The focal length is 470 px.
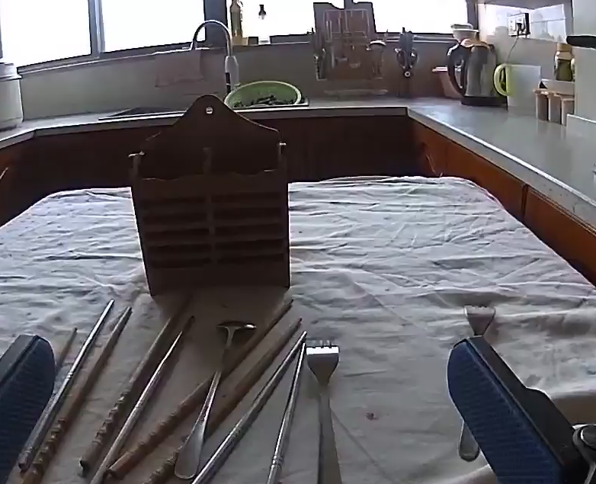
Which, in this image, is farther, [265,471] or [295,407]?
[295,407]

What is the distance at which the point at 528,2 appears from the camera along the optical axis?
1538 mm

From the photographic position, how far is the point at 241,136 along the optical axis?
47.1 cm

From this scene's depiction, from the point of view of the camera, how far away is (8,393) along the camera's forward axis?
3.09 inches

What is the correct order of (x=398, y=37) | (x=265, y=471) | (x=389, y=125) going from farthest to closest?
1. (x=398, y=37)
2. (x=389, y=125)
3. (x=265, y=471)

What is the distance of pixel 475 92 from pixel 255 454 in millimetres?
1636

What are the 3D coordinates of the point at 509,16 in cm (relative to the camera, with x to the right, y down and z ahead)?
(95.3, -95.3, 173.7)

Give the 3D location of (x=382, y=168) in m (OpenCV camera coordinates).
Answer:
(0.303, -0.257, 1.635)

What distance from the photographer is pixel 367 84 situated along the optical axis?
191.9 cm

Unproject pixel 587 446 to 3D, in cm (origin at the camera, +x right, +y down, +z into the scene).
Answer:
(5.3, 3.7, 6.7)

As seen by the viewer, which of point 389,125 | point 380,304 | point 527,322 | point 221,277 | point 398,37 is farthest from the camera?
point 398,37

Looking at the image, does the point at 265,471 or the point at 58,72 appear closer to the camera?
the point at 265,471

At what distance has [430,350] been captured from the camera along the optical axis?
351mm

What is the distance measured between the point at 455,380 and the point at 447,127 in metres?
1.114

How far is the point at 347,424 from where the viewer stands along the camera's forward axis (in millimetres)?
282

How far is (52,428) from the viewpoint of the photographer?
0.855ft

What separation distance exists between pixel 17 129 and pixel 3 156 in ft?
0.906

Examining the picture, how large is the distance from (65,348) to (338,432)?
232 mm

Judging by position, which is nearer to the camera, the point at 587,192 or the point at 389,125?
the point at 587,192

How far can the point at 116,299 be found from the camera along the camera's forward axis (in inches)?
17.21

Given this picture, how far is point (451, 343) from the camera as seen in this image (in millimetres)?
359

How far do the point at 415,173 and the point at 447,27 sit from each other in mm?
1107

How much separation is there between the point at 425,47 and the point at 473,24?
0.429 m
